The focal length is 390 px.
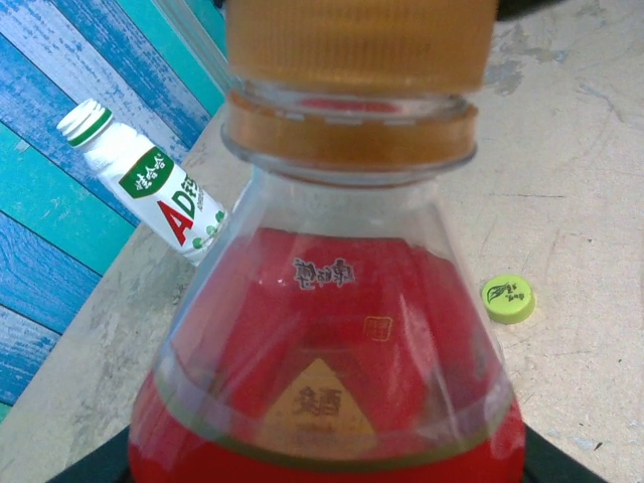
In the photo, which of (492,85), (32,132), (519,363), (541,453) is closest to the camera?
(541,453)

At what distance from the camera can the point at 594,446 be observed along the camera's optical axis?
0.606ft

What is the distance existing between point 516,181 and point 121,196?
0.320 m

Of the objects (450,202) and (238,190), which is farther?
(238,190)

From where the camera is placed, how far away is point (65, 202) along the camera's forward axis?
0.554 meters

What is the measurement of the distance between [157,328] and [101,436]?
11.0 cm

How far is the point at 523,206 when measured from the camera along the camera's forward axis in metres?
0.288

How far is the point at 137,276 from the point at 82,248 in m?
0.122

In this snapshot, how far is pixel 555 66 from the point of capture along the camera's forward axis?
0.367 meters

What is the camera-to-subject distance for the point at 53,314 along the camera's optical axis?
1.731 feet

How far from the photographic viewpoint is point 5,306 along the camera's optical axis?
48.6cm

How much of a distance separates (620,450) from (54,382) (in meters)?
0.532

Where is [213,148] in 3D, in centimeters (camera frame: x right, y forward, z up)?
(-18.7, 66.5, 15.9)

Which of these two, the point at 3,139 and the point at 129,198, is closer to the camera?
the point at 129,198

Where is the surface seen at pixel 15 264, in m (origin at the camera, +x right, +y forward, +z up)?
(-0.396, 0.499, -0.028)

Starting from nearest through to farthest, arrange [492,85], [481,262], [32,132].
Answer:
1. [481,262]
2. [492,85]
3. [32,132]

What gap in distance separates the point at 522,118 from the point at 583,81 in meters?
0.058

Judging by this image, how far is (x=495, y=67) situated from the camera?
1.355 ft

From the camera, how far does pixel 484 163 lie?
1.100ft

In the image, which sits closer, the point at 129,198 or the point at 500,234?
the point at 500,234

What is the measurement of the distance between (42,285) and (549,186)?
1.966 ft

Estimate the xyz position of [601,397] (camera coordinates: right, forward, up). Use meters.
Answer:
(0.139, 0.195, -0.078)

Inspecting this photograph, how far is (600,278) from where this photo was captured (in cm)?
23.0
